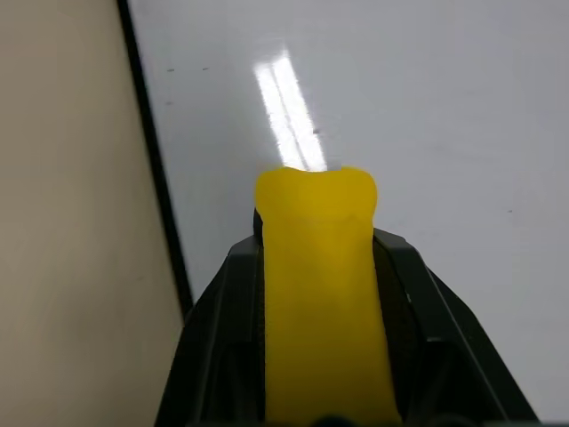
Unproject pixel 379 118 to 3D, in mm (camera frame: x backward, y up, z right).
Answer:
(-129, 35, 36)

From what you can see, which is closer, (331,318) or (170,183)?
(331,318)

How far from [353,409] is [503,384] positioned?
26 millimetres

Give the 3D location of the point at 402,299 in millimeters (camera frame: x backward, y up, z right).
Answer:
(-67, -16, 23)

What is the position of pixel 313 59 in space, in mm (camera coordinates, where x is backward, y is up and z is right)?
(-131, 58, 12)

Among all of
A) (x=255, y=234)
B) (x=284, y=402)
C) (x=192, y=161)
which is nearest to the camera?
(x=284, y=402)

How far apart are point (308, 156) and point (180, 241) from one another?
0.054m

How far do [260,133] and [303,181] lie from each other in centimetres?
4.3

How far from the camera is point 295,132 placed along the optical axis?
126 millimetres

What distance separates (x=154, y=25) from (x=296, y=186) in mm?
89

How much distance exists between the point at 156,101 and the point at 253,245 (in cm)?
7.4

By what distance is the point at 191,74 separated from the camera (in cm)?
12.8

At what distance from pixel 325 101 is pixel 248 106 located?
28mm

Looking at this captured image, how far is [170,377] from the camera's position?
57 millimetres

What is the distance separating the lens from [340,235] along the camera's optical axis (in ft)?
0.274

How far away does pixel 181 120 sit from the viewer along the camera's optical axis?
12.5cm

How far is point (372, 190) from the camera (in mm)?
91

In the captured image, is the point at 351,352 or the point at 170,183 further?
the point at 170,183

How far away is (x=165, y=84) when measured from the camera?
4.98 inches

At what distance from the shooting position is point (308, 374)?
2.65 inches

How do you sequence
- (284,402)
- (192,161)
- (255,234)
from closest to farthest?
(284,402) < (255,234) < (192,161)

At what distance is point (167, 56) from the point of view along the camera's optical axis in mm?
128

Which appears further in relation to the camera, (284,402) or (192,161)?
(192,161)
